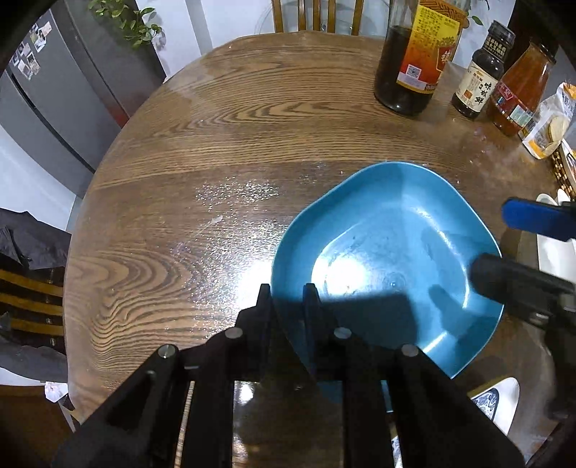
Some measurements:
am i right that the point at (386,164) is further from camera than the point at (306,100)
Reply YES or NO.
NO

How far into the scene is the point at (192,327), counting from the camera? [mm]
127

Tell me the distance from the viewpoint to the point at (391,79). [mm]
158

